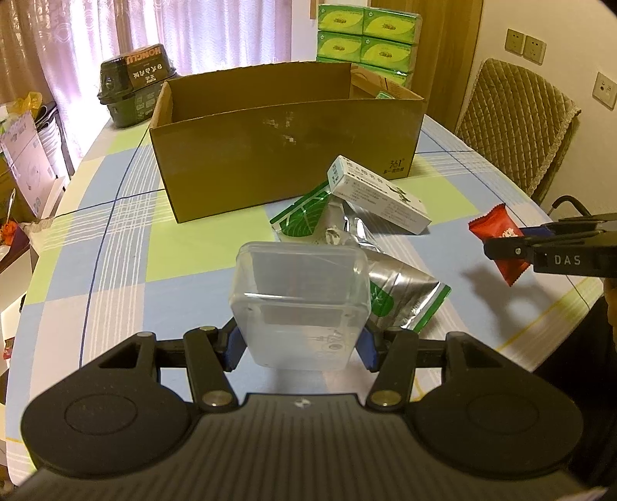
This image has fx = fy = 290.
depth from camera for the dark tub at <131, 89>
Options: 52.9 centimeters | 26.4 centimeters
52.9 centimeters
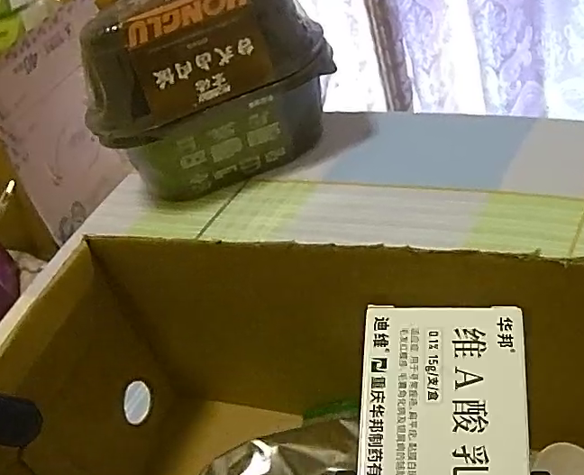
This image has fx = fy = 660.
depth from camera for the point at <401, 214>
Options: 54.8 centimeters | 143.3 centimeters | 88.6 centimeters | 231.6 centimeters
54.8 centimeters
